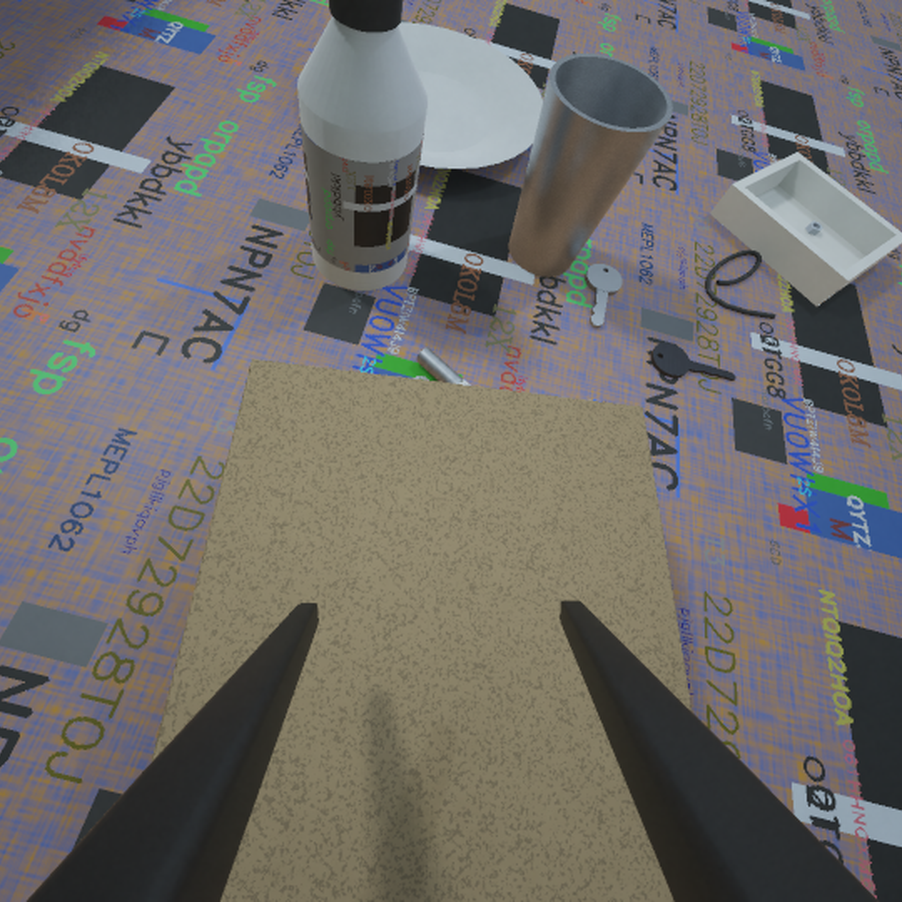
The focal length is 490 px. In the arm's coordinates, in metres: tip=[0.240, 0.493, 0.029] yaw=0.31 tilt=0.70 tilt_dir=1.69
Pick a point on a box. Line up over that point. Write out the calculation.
Box: at (433, 637)
Going straight down, the gripper lands at: (421, 626)
Gap right in the picture ≈ 0.004 m
Gap up in the picture ≈ -0.003 m
Picture right, in the arm's axes = (cos(yaw), sin(yaw)) = (cos(0.31), sin(0.31)) = (0.952, 0.305)
Picture up, in the arm's axes = (-sin(yaw), cos(yaw)) = (-0.305, 0.952)
Move = gap right × picture right + gap up × picture up = 0.004 × (0.952, 0.305) + (-0.003) × (-0.305, 0.952) = (0.005, -0.002) m
New position = tip + move = (0.240, 0.493) + (0.005, -0.002) = (0.245, 0.491) m
Distance to move = √(0.005² + (-0.002)²) = 0.005 m
Lined up before the move (within 0.02 m)? 0.005 < 0.02, so yes
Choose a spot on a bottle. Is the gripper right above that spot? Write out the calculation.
Bottle: at (361, 144)
Going straight down, the gripper lands at: (421, 626)
Gap right in the picture ≈ -0.030 m
Gap up in the picture ≈ 0.206 m
Picture right, in the arm's axes = (cos(yaw), sin(yaw)) = (cos(0.31), sin(0.31)) = (0.952, 0.305)
Picture up, in the arm's axes = (-sin(yaw), cos(yaw)) = (-0.305, 0.952)
Move = gap right × picture right + gap up × picture up = -0.030 × (0.952, 0.305) + 0.206 × (-0.305, 0.952) = (-0.091, 0.187) m
New position = tip + move = (0.240, 0.493) + (-0.091, 0.187) = (0.149, 0.680) m
Distance to move = √((-0.091)² + 0.187²) = 0.208 m
Lined up (within 0.02 m)? 0.208 ≥ 0.02, so no
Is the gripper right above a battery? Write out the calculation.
Battery: at (438, 368)
Going straight down, the gripper lands at: (421, 626)
Gap right in the picture ≈ 0.018 m
Gap up in the picture ≈ 0.145 m
Picture right, in the arm's axes = (cos(yaw), sin(yaw)) = (cos(0.31), sin(0.31)) = (0.952, 0.305)
Picture up, in the arm's axes = (-sin(yaw), cos(yaw)) = (-0.305, 0.952)
Move = gap right × picture right + gap up × picture up = 0.018 × (0.952, 0.305) + 0.145 × (-0.305, 0.952) = (-0.027, 0.144) m
New position = tip + move = (0.240, 0.493) + (-0.027, 0.144) = (0.213, 0.637) m
Distance to move = √((-0.027)² + 0.144²) = 0.147 m
Lined up (within 0.02 m)? 0.147 ≥ 0.02, so no
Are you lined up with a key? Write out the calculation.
Key: at (680, 363)
Going straight down, the gripper lands at: (421, 626)
Gap right in the picture ≈ 0.178 m
Gap up in the picture ≈ 0.169 m
Picture right, in the arm's axes = (cos(yaw), sin(yaw)) = (cos(0.31), sin(0.31)) = (0.952, 0.305)
Picture up, in the arm's axes = (-sin(yaw), cos(yaw)) = (-0.305, 0.952)
Move = gap right × picture right + gap up × picture up = 0.178 × (0.952, 0.305) + 0.169 × (-0.305, 0.952) = (0.118, 0.215) m
New position = tip + move = (0.240, 0.493) + (0.118, 0.215) = (0.358, 0.708) m
Distance to move = √(0.118² + 0.215²) = 0.245 m
Lined up (within 0.02 m)? 0.245 ≥ 0.02, so no
